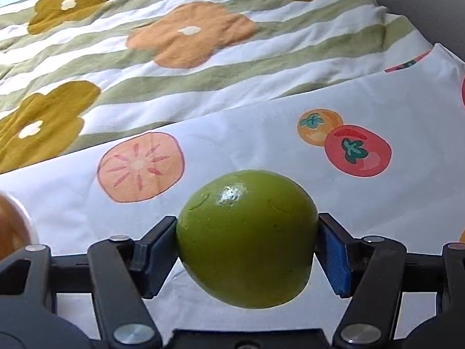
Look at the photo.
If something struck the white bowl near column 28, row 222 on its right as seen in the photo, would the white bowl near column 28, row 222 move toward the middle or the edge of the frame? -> the edge
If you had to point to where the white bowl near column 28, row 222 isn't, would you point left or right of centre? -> right
